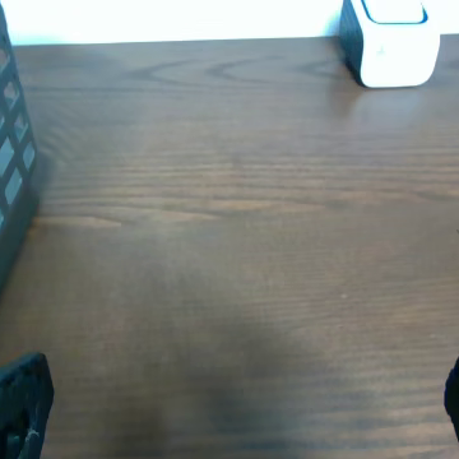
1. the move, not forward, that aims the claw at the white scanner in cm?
14.8 cm to the right, 6.7 cm up
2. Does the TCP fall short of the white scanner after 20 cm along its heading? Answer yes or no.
yes
